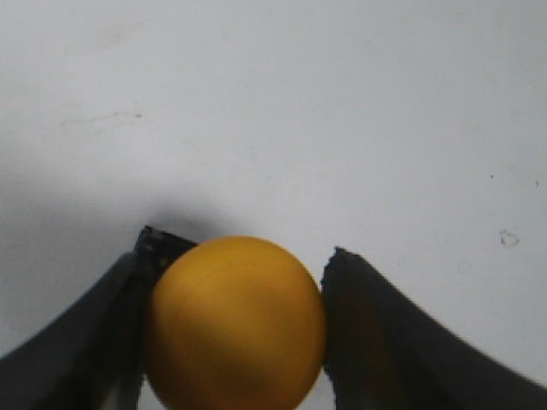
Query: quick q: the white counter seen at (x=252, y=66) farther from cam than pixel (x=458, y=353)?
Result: yes
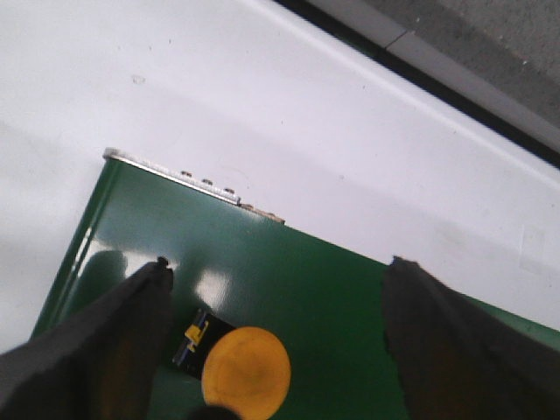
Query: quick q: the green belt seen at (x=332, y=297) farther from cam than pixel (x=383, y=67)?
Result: no
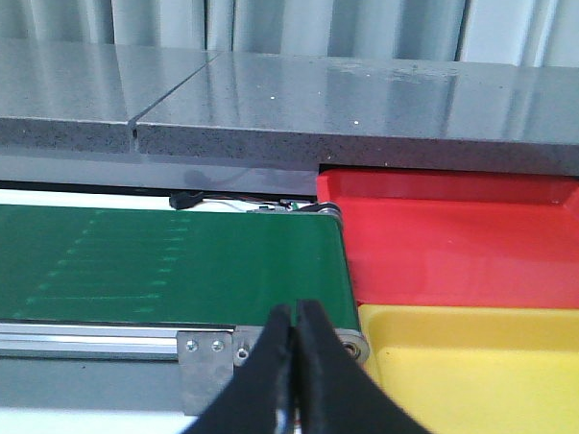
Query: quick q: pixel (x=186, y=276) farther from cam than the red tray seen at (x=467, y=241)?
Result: no
